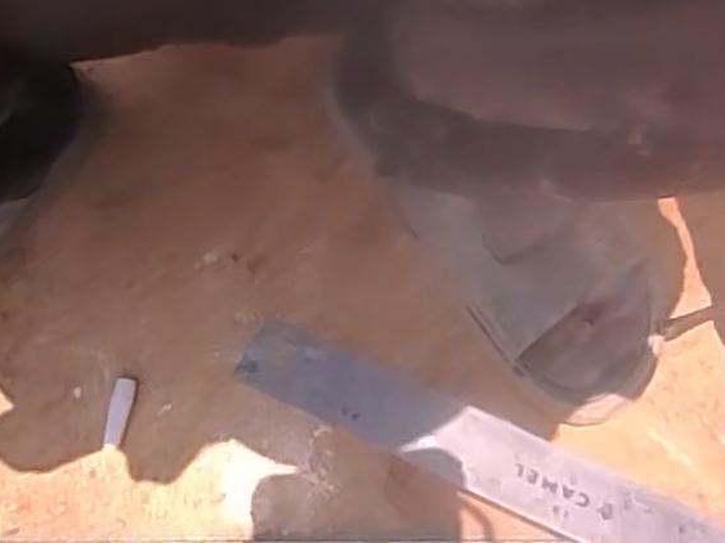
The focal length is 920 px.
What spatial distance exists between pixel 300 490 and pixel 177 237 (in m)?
0.170

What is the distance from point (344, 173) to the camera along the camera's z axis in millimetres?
558

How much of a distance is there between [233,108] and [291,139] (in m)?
0.044

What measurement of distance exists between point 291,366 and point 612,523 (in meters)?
0.154

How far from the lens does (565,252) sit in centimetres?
48.1

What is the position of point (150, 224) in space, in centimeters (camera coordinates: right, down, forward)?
(-12.7, -2.8, 54.9)

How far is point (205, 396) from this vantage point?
49.1cm

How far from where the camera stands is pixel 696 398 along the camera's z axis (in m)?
0.502

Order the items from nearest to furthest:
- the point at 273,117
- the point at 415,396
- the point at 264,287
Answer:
the point at 415,396 → the point at 264,287 → the point at 273,117

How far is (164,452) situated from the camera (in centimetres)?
47.7

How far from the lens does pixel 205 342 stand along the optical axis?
505 mm

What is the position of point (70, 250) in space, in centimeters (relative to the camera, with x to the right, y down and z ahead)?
(-17.0, -1.2, 53.8)

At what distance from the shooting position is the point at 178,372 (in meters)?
0.496

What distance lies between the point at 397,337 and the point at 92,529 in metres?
0.187

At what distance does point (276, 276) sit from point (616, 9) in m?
0.387

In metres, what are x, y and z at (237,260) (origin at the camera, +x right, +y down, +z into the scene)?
(-0.072, -0.006, 0.529)

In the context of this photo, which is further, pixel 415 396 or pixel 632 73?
pixel 415 396

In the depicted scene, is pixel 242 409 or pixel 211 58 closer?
pixel 242 409

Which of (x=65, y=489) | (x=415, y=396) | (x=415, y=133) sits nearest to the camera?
(x=415, y=133)

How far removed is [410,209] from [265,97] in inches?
5.42

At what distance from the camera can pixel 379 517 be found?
46.4 centimetres

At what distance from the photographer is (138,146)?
0.575 metres

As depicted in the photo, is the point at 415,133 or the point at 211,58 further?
the point at 211,58
